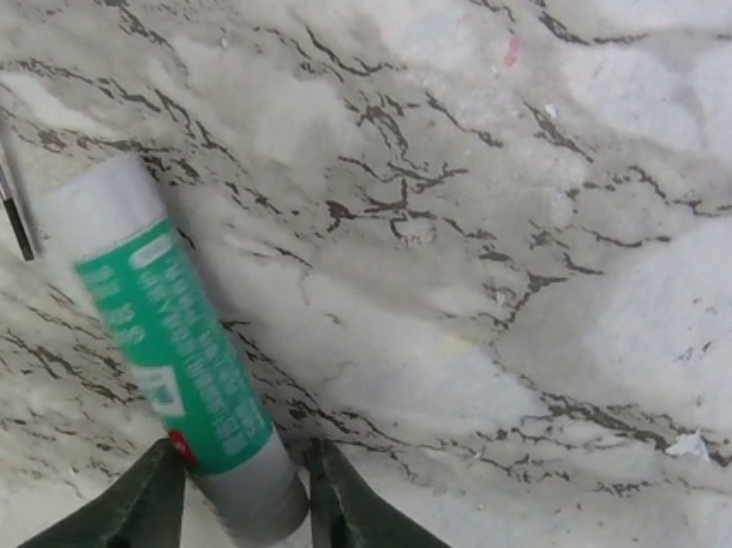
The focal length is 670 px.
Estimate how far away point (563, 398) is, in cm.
14.3
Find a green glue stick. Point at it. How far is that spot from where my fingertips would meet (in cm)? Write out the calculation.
Where the fingertips would meet: pixel (249, 456), depth ≈ 14.9 cm
Green glue stick: pixel (108, 221), depth ≈ 10.9 cm
Ahead = object depth - fingertip depth = 10.9 - 14.9 = -4.0 cm
Right of the fingertips ≈ -2.1 cm
Down from the fingertips ≈ -4.3 cm
Straight-line distance = √(ahead² + right² + down²) = √((-4.0)² + (-2.1)² + (-4.3)²) = 6.2 cm
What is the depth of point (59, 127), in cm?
12.2
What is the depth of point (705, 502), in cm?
15.4
